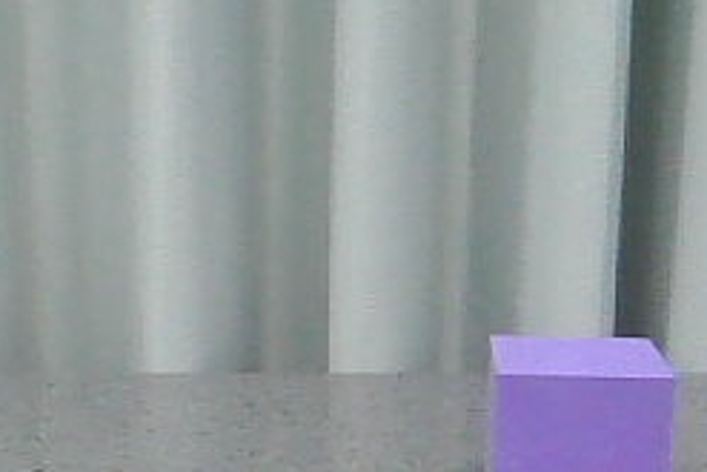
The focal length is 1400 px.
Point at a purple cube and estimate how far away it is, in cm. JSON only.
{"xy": [582, 407], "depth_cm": 47.9}
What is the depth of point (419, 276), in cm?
72.0
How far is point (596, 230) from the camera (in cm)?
70.7
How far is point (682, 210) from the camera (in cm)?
71.4
